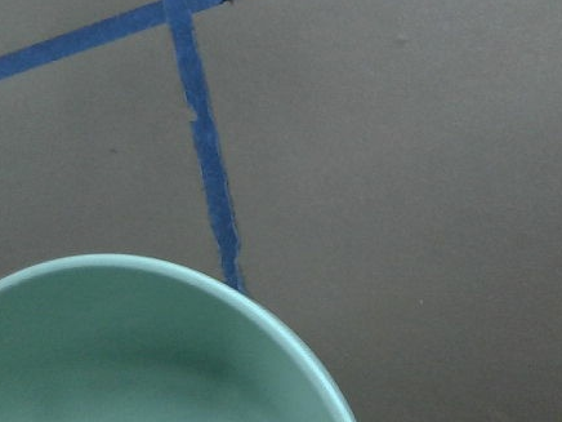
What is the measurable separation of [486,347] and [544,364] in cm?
1.9

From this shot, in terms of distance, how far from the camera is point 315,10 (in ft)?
0.727

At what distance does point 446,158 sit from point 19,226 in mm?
168

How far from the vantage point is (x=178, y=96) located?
233 mm

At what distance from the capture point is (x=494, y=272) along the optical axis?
0.197 meters

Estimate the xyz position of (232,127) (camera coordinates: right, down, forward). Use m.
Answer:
(-0.018, -0.032, 0.226)

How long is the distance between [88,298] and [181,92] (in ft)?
0.294

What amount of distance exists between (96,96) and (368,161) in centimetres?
11.3

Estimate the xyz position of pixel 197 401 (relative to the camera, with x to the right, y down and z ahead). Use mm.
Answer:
(-26, 61, 196)

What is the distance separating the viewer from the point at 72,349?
0.620 feet

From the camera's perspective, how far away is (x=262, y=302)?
216 millimetres

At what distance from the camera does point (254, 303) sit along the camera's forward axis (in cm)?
21.2

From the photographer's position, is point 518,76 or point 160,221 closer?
point 518,76

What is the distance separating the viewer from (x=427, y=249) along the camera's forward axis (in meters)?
0.203

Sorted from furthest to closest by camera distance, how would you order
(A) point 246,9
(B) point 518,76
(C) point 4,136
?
(C) point 4,136, (A) point 246,9, (B) point 518,76

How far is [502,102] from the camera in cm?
20.1

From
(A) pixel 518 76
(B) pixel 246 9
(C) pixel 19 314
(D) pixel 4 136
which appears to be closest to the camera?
(C) pixel 19 314

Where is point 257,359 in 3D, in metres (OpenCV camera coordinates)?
(-0.007, 0.046, 0.188)

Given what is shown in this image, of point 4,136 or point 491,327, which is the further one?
point 4,136

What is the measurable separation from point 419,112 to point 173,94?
0.311 feet

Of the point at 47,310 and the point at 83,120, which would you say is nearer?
the point at 47,310

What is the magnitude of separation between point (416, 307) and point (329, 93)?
8.3 cm

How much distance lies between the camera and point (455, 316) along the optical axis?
19.8cm
